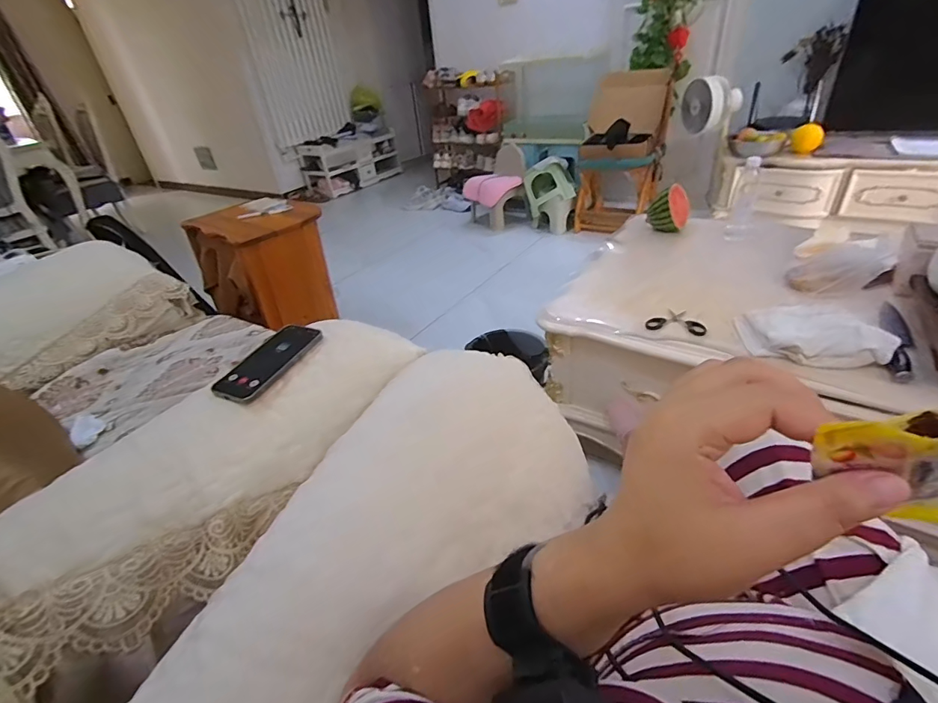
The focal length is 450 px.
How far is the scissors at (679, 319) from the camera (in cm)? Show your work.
Edges: (644, 323), (707, 331)
Real size across the line of sight ≈ 13.9 cm
Apparent size = √((707 − 644)² + (331 − 323)²) = 64 px
Distance from the camera = focal length × real size / apparent size = 450 × 13.9 / 64 = 97.7 cm
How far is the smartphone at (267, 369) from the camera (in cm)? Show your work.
Edges: (225, 399), (312, 327)
Real size across the line of sight ≈ 15.6 cm
Apparent size = √((312 − 225)² + (399 − 327)²) = 113 px
Distance from the camera = focal length × real size / apparent size = 450 × 15.6 / 113 = 62.1 cm
